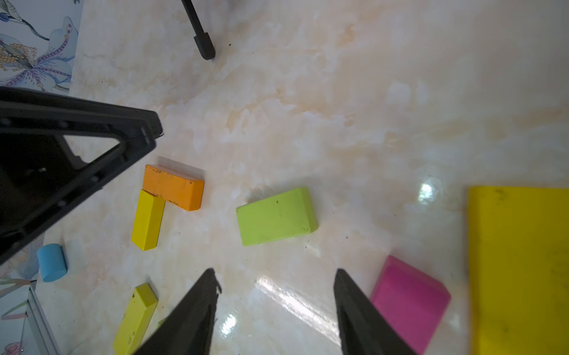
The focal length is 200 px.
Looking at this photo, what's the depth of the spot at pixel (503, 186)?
around 10.2 cm
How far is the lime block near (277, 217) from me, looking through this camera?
around 14.7 cm
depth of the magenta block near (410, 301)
around 10.5 cm
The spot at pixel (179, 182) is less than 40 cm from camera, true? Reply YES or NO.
YES
